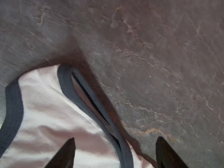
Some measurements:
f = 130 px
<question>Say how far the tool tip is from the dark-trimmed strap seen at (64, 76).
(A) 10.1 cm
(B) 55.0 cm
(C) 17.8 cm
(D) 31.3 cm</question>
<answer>(A) 10.1 cm</answer>
